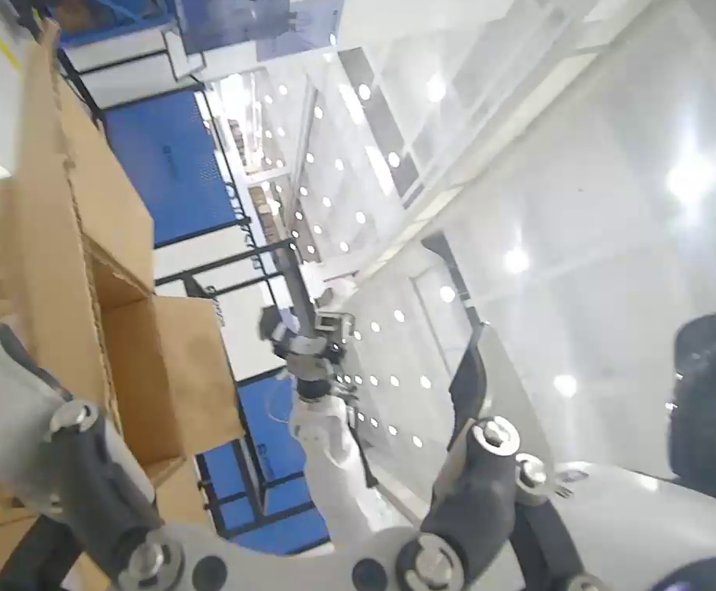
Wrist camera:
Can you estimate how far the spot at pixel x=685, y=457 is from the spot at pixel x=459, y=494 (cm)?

About 59.2 centimeters

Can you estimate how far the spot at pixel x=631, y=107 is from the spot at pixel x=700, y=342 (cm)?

About 532.1 centimeters

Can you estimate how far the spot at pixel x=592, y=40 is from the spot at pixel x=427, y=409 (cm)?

About 520.1 centimeters

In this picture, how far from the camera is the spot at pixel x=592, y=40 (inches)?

About 183.1 inches

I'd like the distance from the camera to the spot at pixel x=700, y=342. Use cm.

About 53.7 centimeters

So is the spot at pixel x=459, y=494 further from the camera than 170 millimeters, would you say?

No

